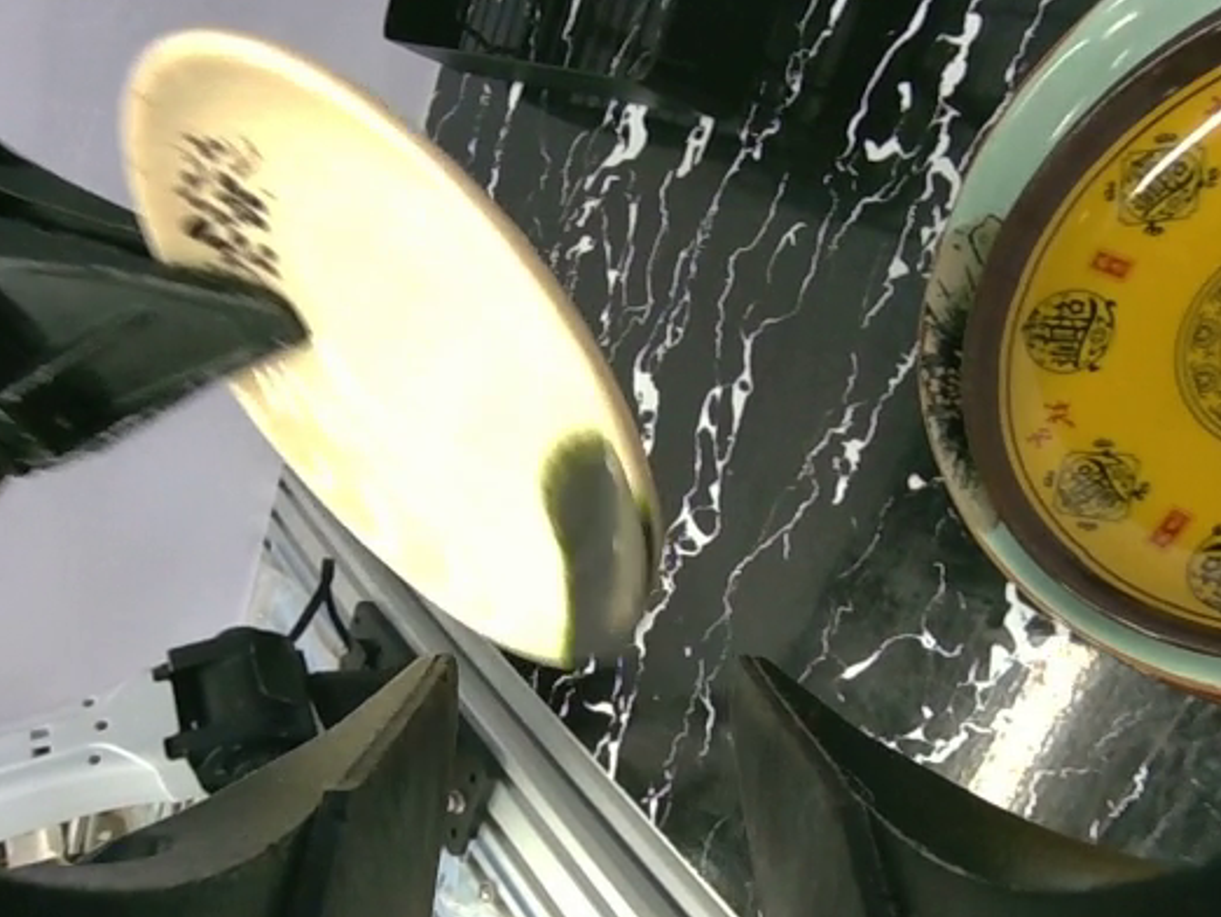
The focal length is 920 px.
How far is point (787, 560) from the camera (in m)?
0.379
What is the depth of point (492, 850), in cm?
52.6
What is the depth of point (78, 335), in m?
0.230
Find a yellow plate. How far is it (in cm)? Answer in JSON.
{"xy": [1151, 387], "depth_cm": 23.1}
